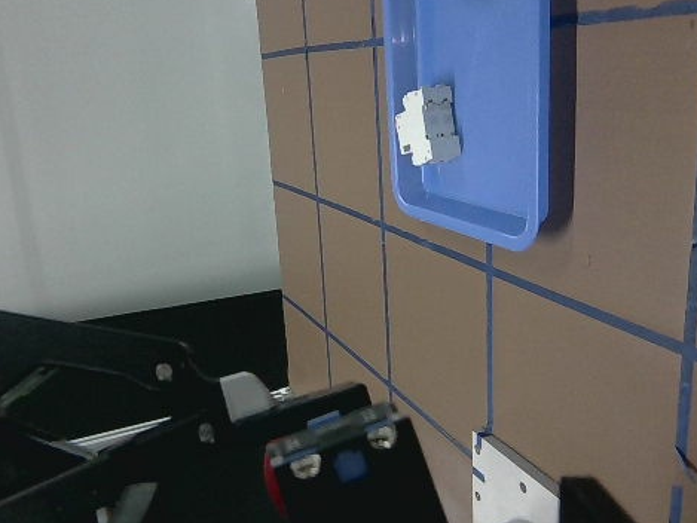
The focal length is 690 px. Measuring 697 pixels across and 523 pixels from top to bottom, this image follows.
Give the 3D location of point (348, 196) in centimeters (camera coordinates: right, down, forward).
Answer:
(0.0, -9.6, 102.1)

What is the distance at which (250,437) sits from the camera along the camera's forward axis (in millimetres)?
189

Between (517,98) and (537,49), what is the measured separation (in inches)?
2.91

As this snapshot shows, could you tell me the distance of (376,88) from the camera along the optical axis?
2.888ft

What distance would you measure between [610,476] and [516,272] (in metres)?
0.199

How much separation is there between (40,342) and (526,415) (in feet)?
1.989

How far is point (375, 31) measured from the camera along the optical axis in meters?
0.858

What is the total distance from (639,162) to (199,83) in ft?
6.191

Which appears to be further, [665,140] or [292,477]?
[665,140]

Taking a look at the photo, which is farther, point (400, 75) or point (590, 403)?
point (400, 75)

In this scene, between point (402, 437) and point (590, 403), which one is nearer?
point (402, 437)

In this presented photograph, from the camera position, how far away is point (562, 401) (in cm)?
65.7

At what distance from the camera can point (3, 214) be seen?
2075 millimetres

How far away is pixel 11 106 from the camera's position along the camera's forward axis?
6.606ft

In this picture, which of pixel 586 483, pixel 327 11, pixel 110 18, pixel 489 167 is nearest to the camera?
pixel 586 483

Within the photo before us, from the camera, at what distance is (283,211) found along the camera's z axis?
131.3 cm

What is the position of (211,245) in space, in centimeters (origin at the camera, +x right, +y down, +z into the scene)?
(-46.6, -5.3, 233.4)

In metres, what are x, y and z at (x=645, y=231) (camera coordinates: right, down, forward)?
(0.222, -0.023, 0.531)

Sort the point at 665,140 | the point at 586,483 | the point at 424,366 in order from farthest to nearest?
the point at 424,366 > the point at 665,140 > the point at 586,483

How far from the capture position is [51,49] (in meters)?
2.020

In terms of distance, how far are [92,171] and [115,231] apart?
20.4cm

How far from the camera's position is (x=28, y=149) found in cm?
206.0

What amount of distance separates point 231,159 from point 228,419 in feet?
7.129
